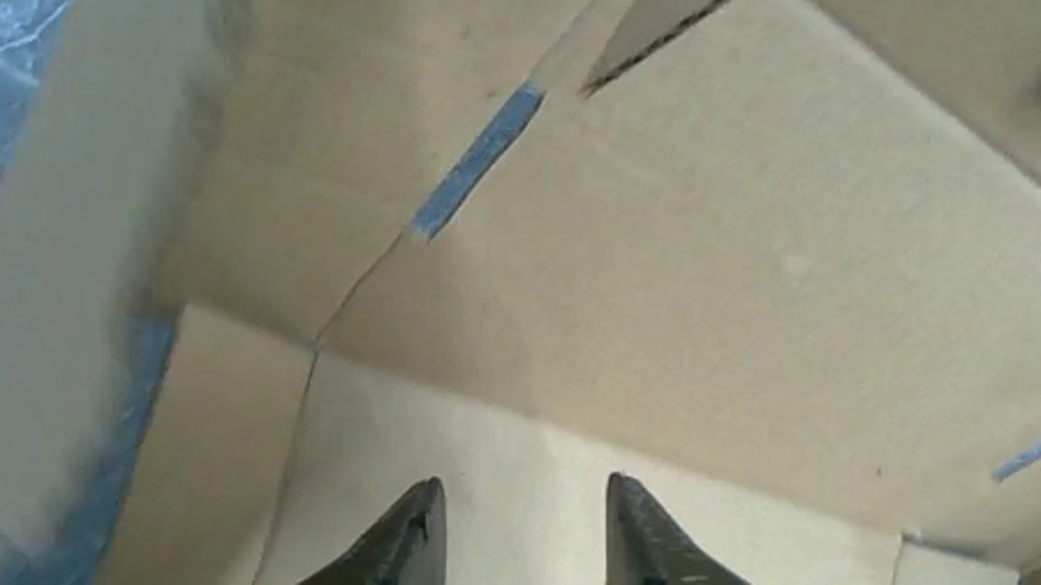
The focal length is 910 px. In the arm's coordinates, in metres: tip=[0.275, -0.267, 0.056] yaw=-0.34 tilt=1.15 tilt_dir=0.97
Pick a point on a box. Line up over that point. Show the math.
Box: at (526, 188)
Going straight down, the gripper lands at: (420, 523)
Error right in the picture ≈ -0.010 m (measured in the arm's xy plane; from this camera angle, the point appears right of the landing spot)
Error up in the picture ≈ 0.046 m
Picture right, in the arm's axes = (cos(yaw), sin(yaw)) = (cos(-0.34), sin(-0.34)) = (0.943, -0.333)
Picture up, in the arm's axes = (-sin(yaw), cos(yaw)) = (0.333, 0.943)
Move = error right × picture right + error up × picture up = -0.010 × (0.943, -0.333) + 0.046 × (0.333, 0.943) = (0.006, 0.047) m
New position = tip + move = (0.275, -0.267) + (0.006, 0.047) = (0.281, -0.220) m
Length of the move = √(0.006² + 0.047²) = 0.047 m
Lined up to begin with (within 0.02 m)? 0.047 ≥ 0.02, so no
